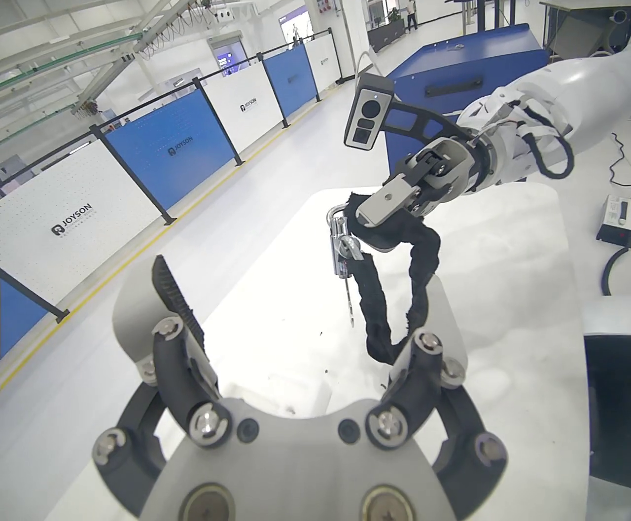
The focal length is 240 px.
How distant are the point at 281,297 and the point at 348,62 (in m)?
6.342

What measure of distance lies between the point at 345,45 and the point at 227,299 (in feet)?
20.900

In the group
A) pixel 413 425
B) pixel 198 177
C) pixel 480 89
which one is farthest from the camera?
pixel 198 177

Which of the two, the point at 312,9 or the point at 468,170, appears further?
the point at 312,9

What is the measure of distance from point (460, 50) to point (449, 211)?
2.029 ft

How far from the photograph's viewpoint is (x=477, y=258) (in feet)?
1.291

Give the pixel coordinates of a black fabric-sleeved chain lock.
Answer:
(370, 305)

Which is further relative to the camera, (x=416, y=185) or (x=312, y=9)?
(x=312, y=9)

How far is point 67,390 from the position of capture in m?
1.422

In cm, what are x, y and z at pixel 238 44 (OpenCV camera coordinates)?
(-138.8, -481.2, 489.8)

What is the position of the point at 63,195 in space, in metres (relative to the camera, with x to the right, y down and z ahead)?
(-2.207, -0.638, 2.041)

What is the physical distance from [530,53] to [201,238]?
2329 millimetres

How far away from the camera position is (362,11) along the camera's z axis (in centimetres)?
440.0

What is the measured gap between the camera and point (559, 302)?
297 mm

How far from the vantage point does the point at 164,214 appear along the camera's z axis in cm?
277.5

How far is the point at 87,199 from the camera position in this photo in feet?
7.185

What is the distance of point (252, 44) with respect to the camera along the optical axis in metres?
5.085

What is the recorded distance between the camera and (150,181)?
2.648 meters
